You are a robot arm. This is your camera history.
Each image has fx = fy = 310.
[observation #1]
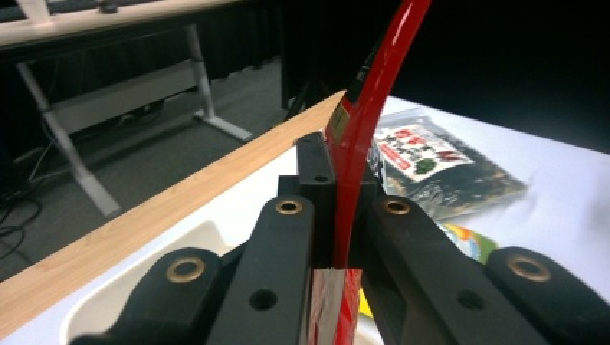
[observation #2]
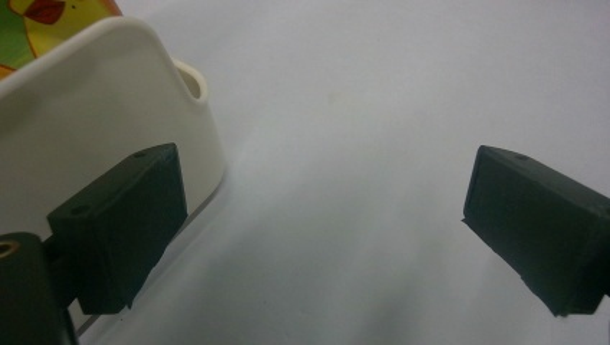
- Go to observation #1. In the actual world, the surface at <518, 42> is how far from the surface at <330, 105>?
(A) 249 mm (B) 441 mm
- (B)
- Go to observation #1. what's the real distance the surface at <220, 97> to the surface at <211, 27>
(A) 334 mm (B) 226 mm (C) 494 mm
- (C)
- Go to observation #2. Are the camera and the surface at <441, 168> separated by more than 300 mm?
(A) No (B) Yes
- (A)
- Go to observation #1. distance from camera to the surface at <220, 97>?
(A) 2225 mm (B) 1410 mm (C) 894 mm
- (A)
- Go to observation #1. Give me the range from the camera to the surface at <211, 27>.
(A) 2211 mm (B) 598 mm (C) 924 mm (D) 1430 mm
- (A)
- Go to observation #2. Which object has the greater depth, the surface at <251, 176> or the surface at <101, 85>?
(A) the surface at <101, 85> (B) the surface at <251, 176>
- (B)
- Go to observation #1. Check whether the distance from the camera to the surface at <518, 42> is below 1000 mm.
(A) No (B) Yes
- (B)
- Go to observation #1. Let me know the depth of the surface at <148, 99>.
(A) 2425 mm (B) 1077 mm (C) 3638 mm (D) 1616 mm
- (D)
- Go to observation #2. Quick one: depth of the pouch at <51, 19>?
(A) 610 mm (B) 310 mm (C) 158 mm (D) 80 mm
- (D)
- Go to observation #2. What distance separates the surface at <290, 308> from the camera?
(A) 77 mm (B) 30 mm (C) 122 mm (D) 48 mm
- (C)
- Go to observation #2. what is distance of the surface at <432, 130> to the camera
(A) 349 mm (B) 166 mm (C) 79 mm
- (B)
